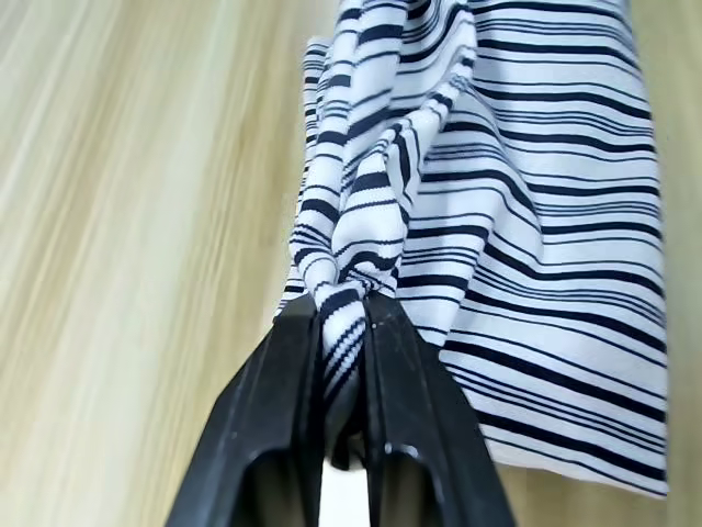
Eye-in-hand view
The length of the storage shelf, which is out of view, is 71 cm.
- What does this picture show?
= A black two-fingered gripper is pinching a white cloth with dark stripes that lies on a light wood-grain surface.
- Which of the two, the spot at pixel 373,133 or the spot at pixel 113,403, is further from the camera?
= spot at pixel 113,403
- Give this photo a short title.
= Gripper pinching striped cloth
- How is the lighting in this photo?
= The scene is brightly lit, with a pale glare on parts of the surface.
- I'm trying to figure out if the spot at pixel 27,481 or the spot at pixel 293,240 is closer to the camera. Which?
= spot at pixel 293,240
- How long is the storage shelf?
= The storage shelf is 71 cm long.
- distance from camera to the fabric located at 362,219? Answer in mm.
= 96
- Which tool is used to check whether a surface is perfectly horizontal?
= A spirit level
